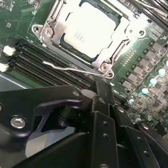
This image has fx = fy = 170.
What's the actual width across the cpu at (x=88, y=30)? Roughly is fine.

Around 48 millimeters, I'd say.

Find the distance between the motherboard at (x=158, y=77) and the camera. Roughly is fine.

It's roughly 208 millimeters from the lens.

